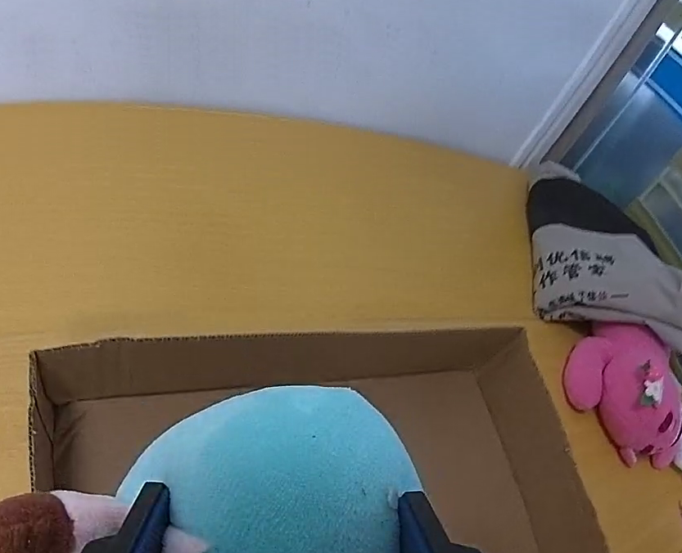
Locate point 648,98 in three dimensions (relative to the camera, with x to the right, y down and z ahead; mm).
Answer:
(620, -380, 835)

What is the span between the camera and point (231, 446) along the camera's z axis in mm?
109

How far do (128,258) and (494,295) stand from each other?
0.44m

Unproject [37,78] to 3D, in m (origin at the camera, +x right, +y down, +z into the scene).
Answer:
(-0.380, -0.279, 0.538)

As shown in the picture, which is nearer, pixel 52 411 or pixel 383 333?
pixel 52 411

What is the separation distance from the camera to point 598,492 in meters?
0.49

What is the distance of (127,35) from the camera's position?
553 millimetres

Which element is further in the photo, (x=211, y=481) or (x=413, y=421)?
(x=413, y=421)

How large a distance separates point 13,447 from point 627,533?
630 mm

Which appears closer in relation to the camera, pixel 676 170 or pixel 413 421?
pixel 413 421

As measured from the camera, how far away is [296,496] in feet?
0.33

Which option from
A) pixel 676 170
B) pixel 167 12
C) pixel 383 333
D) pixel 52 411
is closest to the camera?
pixel 52 411

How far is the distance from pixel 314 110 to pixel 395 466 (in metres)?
0.71

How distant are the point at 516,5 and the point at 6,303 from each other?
0.80 metres

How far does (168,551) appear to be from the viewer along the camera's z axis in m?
0.09

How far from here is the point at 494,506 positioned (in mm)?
412

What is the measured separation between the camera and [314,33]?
0.65 m

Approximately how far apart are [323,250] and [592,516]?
0.38 metres

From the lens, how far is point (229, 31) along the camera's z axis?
23.86 inches

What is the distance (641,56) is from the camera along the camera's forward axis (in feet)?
2.61

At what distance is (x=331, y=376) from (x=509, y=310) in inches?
12.57

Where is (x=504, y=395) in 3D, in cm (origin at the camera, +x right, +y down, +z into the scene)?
(16.4, 11.2, 47.2)

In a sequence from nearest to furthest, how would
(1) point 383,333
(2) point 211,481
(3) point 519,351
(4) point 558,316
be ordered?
(2) point 211,481
(1) point 383,333
(3) point 519,351
(4) point 558,316
